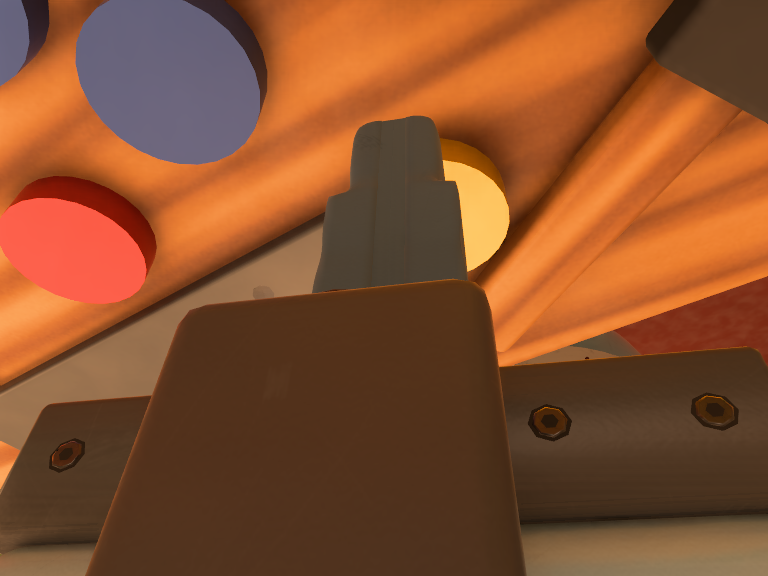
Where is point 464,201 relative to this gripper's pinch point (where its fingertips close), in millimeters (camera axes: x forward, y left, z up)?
(42, -22, -3)

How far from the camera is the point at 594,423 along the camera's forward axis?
6.7 cm

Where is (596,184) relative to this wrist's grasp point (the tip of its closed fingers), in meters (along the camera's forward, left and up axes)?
(0.036, -0.064, 0.001)

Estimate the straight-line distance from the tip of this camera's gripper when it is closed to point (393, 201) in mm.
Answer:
37

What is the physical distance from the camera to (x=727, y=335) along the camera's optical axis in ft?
5.274

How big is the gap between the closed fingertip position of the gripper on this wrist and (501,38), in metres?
0.053

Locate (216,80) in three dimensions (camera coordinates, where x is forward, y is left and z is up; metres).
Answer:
(0.170, 0.048, 0.059)

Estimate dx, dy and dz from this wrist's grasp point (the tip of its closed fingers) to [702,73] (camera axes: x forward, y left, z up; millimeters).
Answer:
(-6, -75, 22)

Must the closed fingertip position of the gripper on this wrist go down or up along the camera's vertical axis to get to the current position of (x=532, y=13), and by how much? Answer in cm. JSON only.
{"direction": "up", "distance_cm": 4.5}

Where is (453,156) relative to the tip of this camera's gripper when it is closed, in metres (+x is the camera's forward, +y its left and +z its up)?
(0.034, -0.017, 0.010)

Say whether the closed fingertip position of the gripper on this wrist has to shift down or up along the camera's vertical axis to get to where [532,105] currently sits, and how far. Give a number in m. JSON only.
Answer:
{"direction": "up", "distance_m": 0.025}

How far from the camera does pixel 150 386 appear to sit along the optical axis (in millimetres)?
285

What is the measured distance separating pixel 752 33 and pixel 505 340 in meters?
0.139

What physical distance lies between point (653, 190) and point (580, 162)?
2.6 centimetres

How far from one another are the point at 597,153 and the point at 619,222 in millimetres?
29

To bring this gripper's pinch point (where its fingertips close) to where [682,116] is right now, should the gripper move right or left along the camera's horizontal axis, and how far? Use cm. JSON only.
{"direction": "right", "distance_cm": 8.2}

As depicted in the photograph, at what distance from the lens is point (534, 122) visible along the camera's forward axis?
191 mm

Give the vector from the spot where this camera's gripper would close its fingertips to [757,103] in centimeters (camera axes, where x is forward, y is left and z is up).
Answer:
(-0.1, -9.2, 1.6)

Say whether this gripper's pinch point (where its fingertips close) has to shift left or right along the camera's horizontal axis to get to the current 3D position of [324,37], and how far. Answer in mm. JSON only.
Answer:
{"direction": "left", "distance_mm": 22}

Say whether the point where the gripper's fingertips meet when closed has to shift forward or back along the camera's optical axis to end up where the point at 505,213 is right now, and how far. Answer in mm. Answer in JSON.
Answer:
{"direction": "forward", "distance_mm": 45}
